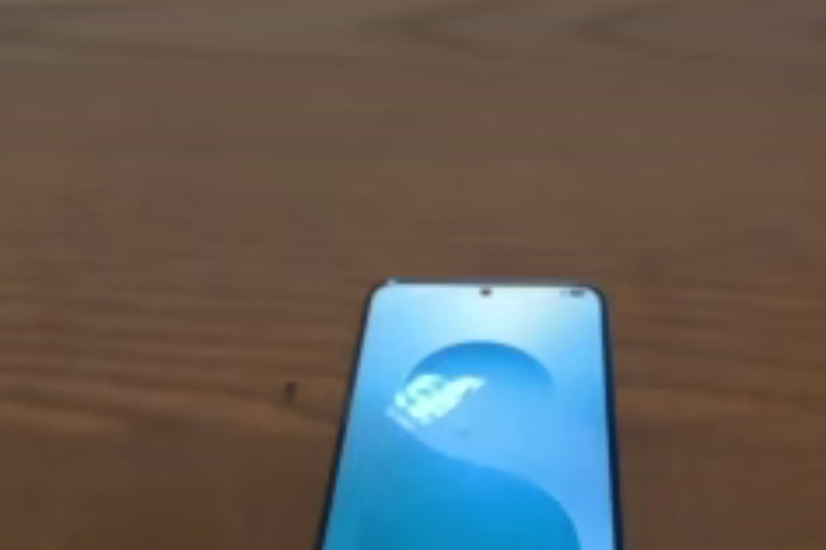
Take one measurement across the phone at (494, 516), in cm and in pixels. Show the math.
Actual size ≈ 7.4 cm
Edges: (327, 516), (617, 516)
Size in pixels = 617 - 327 = 290 px
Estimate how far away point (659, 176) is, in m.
0.432
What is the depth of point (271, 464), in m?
0.317
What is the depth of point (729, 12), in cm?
54.6
